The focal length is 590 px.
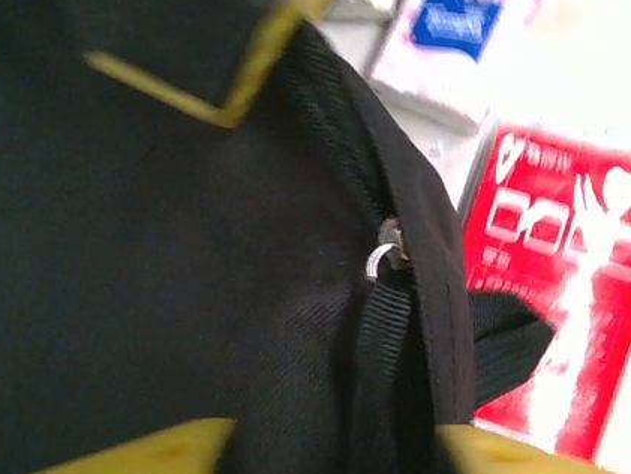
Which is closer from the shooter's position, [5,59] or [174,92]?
[174,92]

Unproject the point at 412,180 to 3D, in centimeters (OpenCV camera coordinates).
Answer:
(2.1, -1.2, 12.4)

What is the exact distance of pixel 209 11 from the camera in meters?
0.109

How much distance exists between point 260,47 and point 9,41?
134mm

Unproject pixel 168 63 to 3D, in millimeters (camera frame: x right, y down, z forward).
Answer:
(-31, -36, 125)

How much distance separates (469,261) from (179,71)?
0.162 m

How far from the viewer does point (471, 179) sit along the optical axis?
0.263 m

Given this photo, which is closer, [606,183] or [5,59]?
[5,59]

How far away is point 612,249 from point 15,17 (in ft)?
0.792

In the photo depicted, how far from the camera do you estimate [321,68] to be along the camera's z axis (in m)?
0.130

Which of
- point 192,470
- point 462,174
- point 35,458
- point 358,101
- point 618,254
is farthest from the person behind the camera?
point 462,174

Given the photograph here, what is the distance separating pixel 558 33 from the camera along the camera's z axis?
257 millimetres

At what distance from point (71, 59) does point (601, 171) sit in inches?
8.20

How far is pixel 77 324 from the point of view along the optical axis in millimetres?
188

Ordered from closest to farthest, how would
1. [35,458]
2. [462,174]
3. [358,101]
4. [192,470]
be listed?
[192,470] → [358,101] → [35,458] → [462,174]

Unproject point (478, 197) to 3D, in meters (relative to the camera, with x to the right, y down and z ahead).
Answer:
(0.070, -0.017, 0.251)

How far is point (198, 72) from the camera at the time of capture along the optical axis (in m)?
0.122

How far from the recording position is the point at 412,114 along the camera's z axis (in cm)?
27.2

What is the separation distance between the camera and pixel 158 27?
119 mm

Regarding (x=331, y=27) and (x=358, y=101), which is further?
(x=331, y=27)

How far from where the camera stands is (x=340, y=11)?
0.272 metres

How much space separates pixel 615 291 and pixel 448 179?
0.084 metres

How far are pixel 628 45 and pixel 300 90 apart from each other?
185mm
